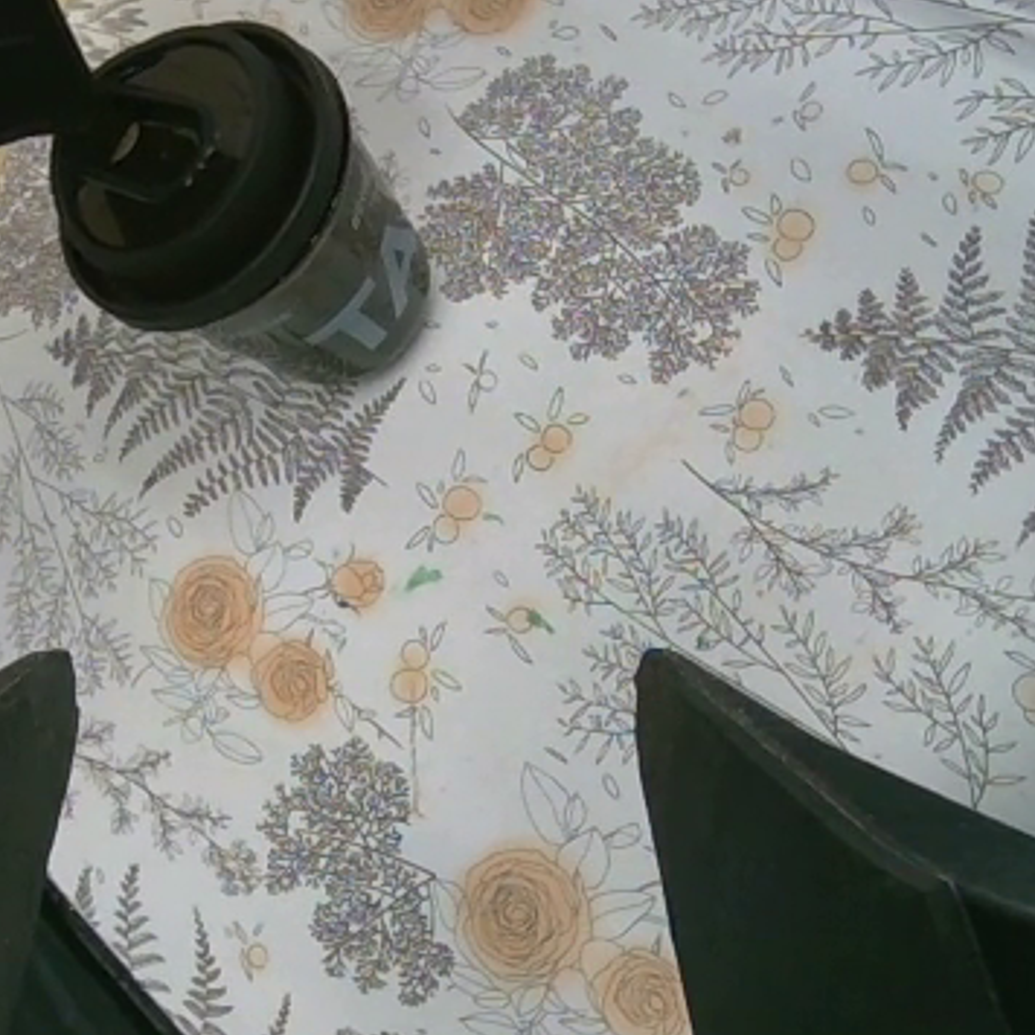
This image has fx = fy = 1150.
<question>Depth estimate for the black lid at (175, 260), please. In cm, please. Reply in plain English.</question>
<answer>From the look of it, the black lid at (175, 260) is 30.2 cm from the camera.</answer>
<question>I'd like the real length of the black lid at (175, 260), please. In cm, please. Reply in plain English.</question>
<answer>The physical length of the black lid at (175, 260) comes to roughly 8.7 cm.</answer>
